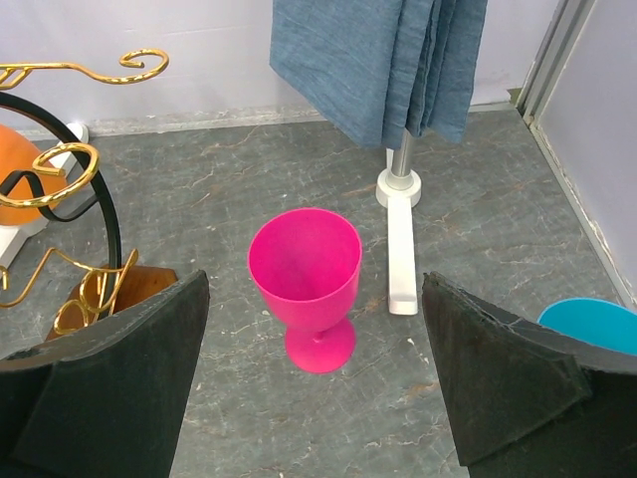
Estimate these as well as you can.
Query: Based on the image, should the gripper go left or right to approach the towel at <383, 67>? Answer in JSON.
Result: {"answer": "right"}
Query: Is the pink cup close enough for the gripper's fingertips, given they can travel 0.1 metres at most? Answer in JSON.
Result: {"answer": false}
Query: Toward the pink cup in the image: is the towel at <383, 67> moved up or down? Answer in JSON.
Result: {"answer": "down"}
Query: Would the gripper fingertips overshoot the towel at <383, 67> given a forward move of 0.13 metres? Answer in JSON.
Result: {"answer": false}
